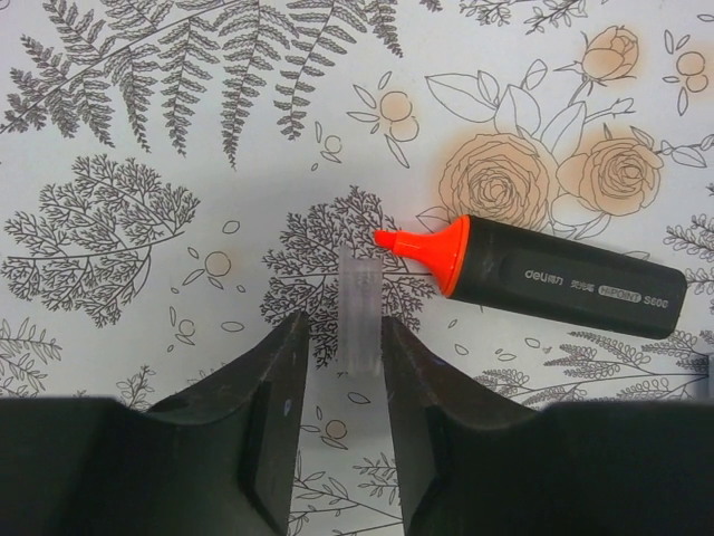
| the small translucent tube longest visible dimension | 40 mm. |
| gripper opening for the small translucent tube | 14 mm. |
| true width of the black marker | 26 mm. |
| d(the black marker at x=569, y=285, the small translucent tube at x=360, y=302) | 66 mm. |
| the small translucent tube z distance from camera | 147 mm. |
